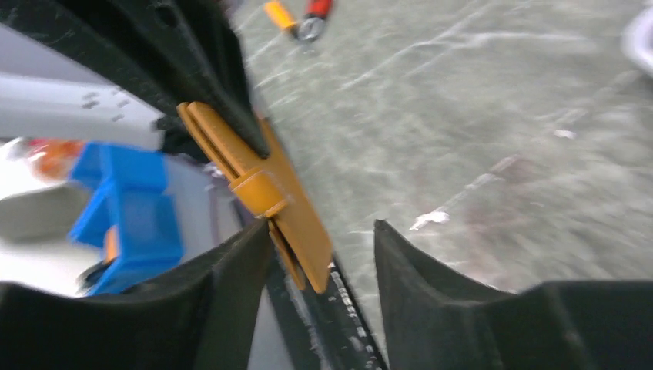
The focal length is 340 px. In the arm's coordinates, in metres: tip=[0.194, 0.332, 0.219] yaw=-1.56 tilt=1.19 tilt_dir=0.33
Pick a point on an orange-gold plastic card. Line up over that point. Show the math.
Orange-gold plastic card: pixel (264, 181)
Spot straight below the gripper: (466, 239)
Error right in the image ≈ -0.014 m
Error up in the image ≈ 0.018 m
Image right, in the arm's axes = (cos(yaw), sin(yaw)) = (cos(-1.56), sin(-1.56)) = (0.011, -1.000)
Image up, in the arm's axes = (-sin(yaw), cos(yaw)) = (1.000, 0.011)
Move = error right × image right + error up × image up = -0.014 × (0.011, -1.000) + 0.018 × (1.000, 0.011) = (0.018, 0.014) m
New position = tip + move = (0.194, 0.332) + (0.018, 0.014) = (0.212, 0.346) m
Length of the move = √(0.018² + 0.014²) = 0.023 m
Lined up before moving (within 0.02 m)? 0.023 ≥ 0.02, so no
